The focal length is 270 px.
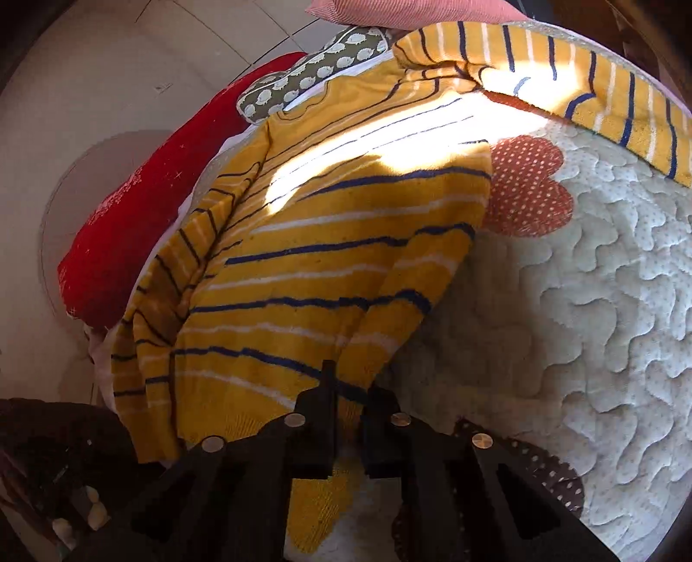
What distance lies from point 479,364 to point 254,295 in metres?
0.149

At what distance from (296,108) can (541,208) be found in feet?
1.427

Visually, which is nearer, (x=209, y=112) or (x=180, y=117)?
(x=209, y=112)

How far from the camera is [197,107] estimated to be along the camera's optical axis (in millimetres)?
1517

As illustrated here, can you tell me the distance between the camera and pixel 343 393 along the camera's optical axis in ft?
0.341

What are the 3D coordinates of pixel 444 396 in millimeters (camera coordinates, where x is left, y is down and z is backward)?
(-44, 42, -101)

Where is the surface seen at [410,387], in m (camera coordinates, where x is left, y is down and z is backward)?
(-0.031, 0.040, -0.111)

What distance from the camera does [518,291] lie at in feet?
0.329

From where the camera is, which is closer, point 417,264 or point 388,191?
point 417,264

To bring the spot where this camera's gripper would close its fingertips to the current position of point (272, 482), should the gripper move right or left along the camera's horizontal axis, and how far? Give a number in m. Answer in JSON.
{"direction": "left", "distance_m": 0.018}

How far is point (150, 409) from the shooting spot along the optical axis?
0.182 m

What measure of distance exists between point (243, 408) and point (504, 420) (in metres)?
0.138

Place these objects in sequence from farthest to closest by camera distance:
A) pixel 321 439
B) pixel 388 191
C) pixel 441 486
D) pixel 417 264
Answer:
pixel 388 191, pixel 417 264, pixel 321 439, pixel 441 486

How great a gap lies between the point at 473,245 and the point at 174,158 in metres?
0.794

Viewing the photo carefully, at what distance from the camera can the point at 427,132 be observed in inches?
6.87

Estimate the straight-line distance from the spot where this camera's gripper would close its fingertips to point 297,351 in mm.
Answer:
29

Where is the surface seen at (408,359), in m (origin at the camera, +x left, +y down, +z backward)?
(-0.031, 0.028, -0.118)

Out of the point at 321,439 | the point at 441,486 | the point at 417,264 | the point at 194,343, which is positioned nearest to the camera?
the point at 441,486

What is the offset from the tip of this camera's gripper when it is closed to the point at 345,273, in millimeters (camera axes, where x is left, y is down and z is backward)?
(-1, -50, -20)

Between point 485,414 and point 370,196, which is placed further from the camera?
point 370,196

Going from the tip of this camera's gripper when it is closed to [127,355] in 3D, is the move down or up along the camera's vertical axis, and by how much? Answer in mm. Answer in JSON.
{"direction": "down", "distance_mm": 24}

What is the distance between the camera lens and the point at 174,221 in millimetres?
657

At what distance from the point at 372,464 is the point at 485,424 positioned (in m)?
0.052

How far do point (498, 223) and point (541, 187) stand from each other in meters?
0.039

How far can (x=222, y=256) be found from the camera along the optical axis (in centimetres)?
27.1

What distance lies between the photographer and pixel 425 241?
126mm

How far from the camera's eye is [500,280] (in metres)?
0.108
